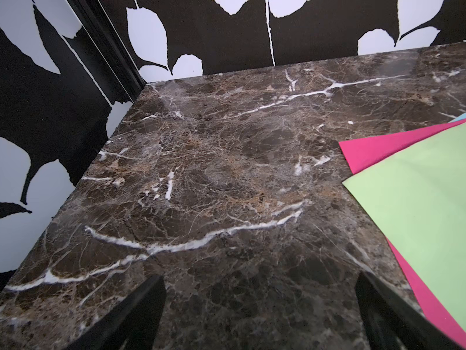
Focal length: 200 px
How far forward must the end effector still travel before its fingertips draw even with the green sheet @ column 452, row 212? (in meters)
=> About 0.07 m
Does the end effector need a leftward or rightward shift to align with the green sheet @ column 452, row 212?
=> Right
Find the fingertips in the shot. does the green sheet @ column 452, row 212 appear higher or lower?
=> Higher
